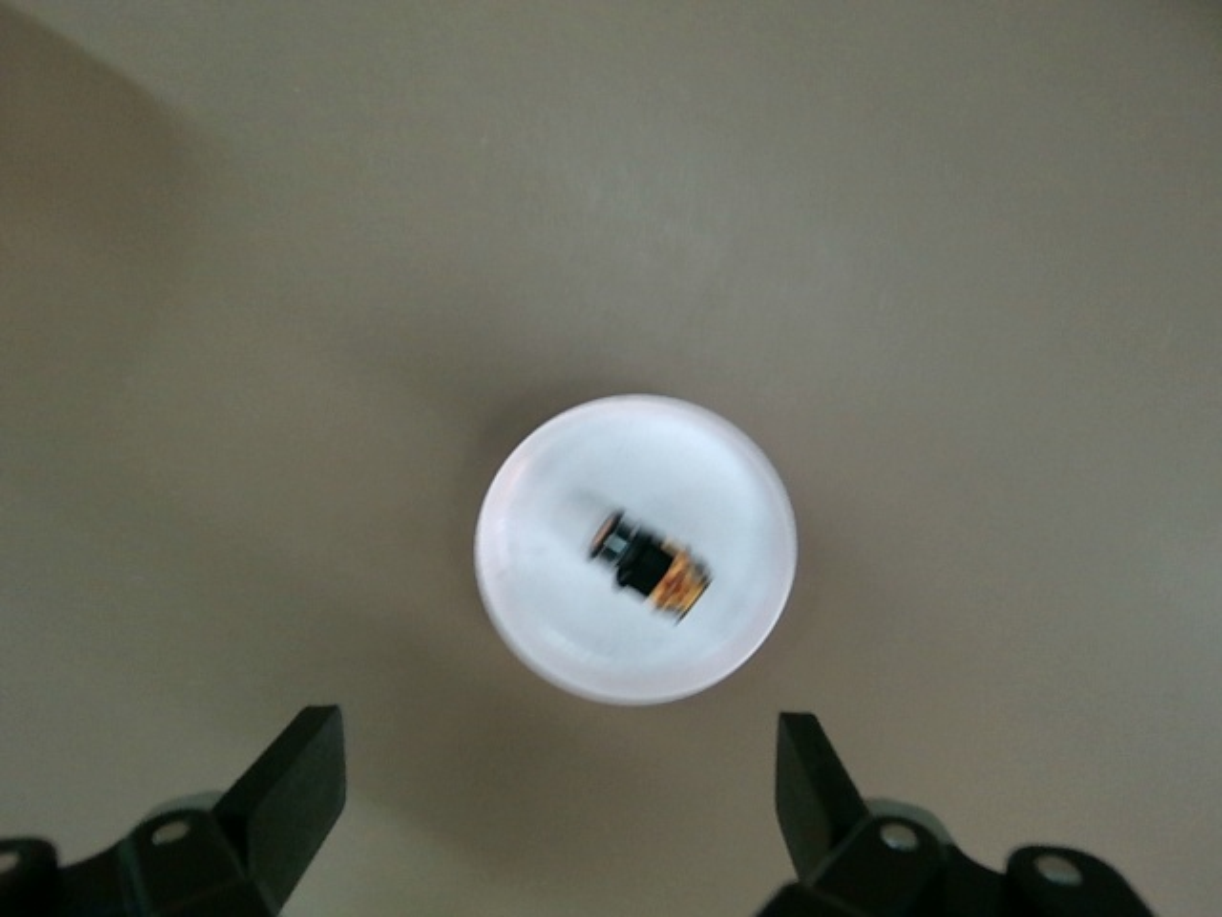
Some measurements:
Measured across, the round white plate near 659,459 comes to 7 in.
The range from the camera to the round white plate near 659,459 is 17 in.
